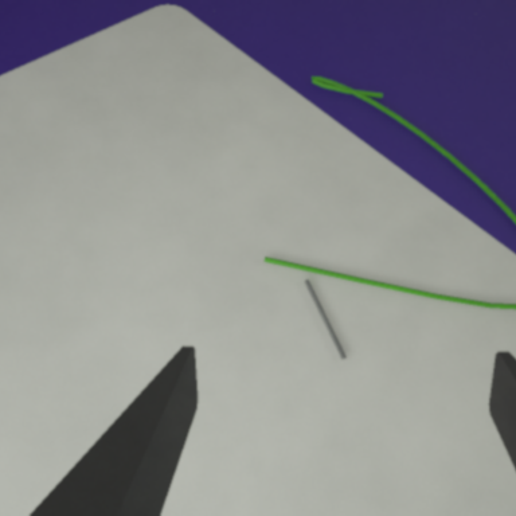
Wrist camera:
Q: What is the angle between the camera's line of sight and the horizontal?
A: 57°
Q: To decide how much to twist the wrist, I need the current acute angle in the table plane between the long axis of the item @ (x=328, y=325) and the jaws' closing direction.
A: 65°
